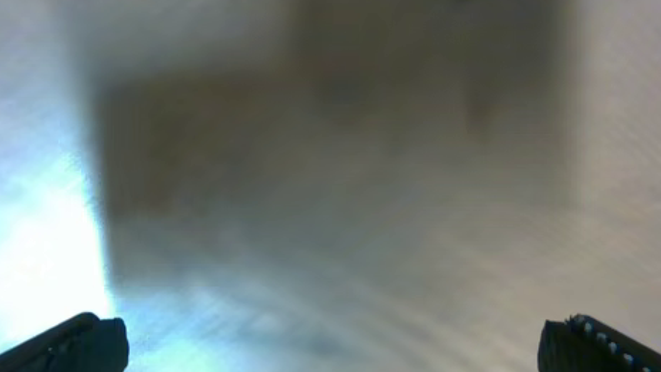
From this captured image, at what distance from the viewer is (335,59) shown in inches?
5.32

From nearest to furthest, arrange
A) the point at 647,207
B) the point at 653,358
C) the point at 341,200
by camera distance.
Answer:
1. the point at 653,358
2. the point at 341,200
3. the point at 647,207

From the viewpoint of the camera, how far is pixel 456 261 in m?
0.159

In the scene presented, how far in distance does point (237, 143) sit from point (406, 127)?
52 millimetres

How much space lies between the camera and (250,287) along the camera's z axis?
0.476 ft

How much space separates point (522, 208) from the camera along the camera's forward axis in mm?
160

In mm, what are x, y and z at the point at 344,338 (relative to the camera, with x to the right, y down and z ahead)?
(5, 51, 156)

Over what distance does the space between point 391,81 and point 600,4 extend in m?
0.077

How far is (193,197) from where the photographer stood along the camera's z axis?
135 mm

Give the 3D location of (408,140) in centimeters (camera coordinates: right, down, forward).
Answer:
(2.4, -1.4, 14.6)

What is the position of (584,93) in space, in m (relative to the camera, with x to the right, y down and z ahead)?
(0.087, -0.032, 0.156)

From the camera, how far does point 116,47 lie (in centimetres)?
12.2

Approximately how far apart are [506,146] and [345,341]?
0.085 metres

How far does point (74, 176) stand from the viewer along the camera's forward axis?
12.7 centimetres

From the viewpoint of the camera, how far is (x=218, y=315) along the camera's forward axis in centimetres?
14.5

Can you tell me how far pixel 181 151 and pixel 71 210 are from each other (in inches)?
1.34

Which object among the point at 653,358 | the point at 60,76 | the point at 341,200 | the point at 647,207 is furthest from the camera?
the point at 647,207

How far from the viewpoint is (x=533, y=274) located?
16.7cm

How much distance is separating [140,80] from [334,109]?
0.055m

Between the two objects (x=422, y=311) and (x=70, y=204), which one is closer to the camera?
(x=70, y=204)

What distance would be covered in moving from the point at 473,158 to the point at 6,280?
0.144 metres

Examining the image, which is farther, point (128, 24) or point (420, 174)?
point (420, 174)

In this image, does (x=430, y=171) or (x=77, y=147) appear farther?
(x=430, y=171)
